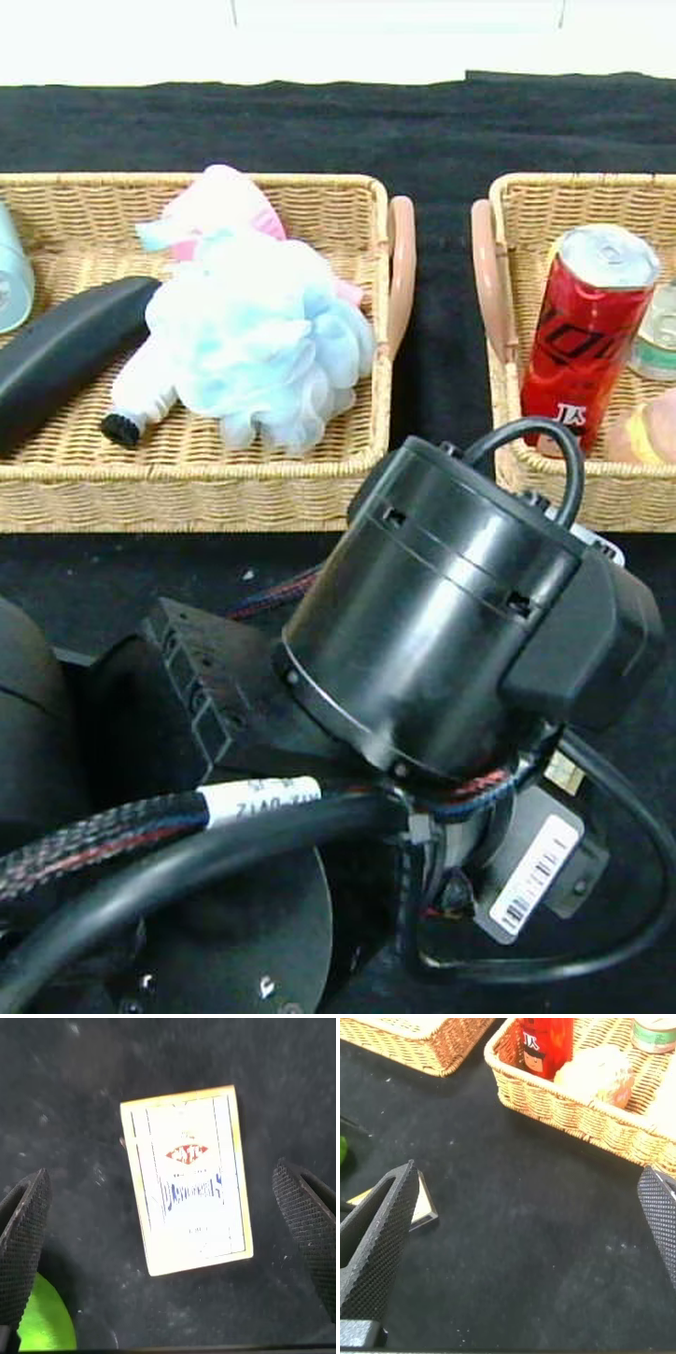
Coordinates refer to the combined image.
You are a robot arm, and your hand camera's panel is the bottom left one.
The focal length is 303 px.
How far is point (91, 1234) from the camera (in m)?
0.18
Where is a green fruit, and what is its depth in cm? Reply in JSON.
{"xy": [46, 1321], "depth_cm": 14.5}
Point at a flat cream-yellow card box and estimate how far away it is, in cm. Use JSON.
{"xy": [189, 1195], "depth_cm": 16.7}
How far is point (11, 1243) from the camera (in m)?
0.09
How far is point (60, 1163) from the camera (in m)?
0.17
